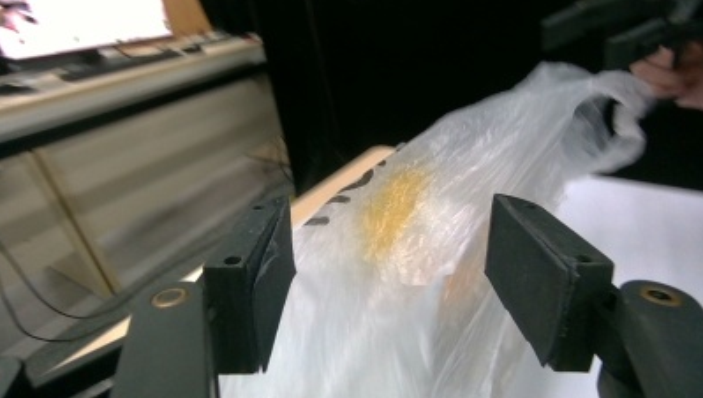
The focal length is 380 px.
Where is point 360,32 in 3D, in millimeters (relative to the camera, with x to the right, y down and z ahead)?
(36, -668, 1532)

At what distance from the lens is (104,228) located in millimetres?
1425

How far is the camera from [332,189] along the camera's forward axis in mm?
671

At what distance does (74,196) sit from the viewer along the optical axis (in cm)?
131.5

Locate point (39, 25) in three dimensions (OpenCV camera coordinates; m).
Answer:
(-1.105, -0.615, 1.355)

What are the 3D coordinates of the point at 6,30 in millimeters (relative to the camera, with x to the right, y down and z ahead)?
(-1161, -566, 1291)

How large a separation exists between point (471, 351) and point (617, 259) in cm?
23.2

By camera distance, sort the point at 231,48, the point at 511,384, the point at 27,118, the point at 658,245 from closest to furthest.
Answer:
the point at 511,384 → the point at 658,245 → the point at 27,118 → the point at 231,48

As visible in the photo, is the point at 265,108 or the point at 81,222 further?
the point at 265,108

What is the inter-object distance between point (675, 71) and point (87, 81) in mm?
1580

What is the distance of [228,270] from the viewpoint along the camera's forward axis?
66 mm

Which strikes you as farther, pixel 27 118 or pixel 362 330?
pixel 27 118

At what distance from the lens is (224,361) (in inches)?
2.77

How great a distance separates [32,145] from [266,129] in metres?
1.291

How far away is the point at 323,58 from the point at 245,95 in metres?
0.522

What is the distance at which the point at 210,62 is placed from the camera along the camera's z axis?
161.8 centimetres

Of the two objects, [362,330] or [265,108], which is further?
[265,108]

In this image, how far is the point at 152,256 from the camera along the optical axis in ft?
5.606

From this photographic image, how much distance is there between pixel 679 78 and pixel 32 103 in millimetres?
1472

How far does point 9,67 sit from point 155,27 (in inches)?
22.13

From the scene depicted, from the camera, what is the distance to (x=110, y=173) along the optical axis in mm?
1407

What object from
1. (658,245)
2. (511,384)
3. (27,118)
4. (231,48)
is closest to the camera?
(511,384)

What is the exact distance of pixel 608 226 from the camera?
48.2 cm
